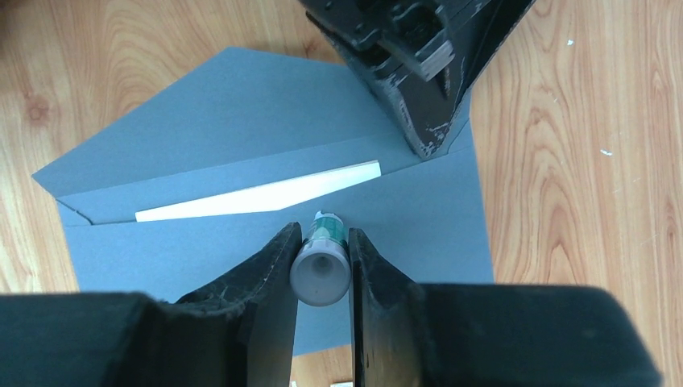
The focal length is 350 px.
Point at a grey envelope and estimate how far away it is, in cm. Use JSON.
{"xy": [269, 117], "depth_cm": 18.0}
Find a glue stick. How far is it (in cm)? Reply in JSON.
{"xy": [320, 270], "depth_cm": 11.4}
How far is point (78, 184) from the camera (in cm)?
17.6
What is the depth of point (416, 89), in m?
0.12
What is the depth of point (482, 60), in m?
0.14
